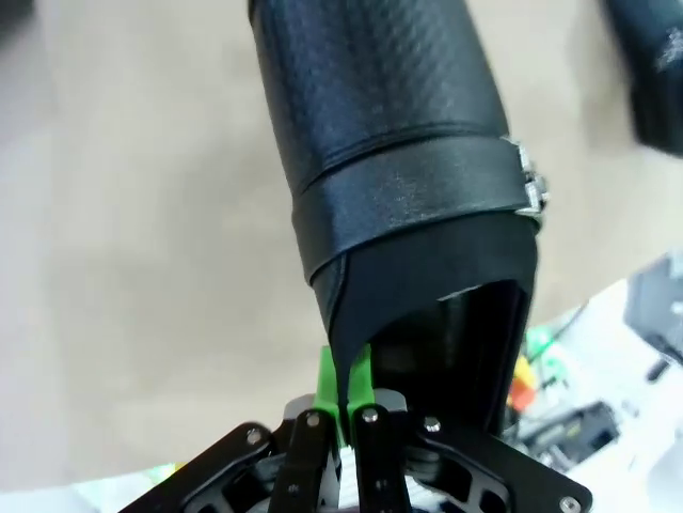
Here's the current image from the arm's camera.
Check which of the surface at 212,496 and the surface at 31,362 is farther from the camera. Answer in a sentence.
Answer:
Of the surface at 212,496 and the surface at 31,362, the one farther from the camera is the surface at 31,362.
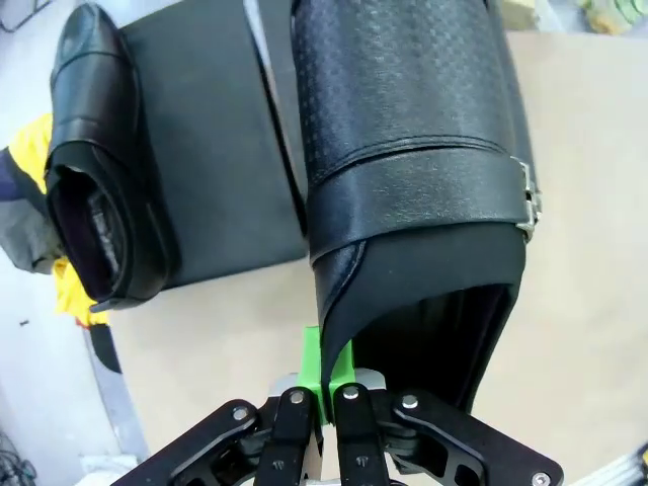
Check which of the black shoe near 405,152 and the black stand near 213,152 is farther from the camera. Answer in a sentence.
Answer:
Of the black shoe near 405,152 and the black stand near 213,152, the one farther from the camera is the black stand.
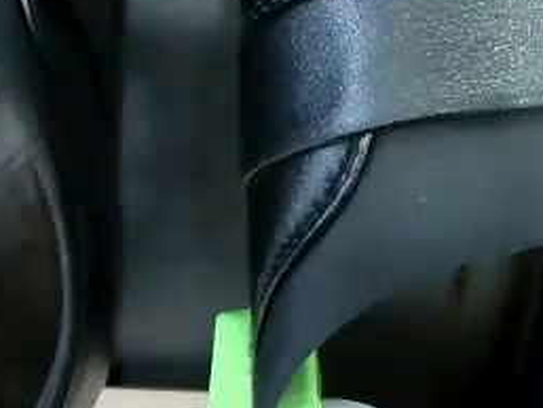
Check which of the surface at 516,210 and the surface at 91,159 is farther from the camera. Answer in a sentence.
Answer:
Of the surface at 516,210 and the surface at 91,159, the one farther from the camera is the surface at 91,159.
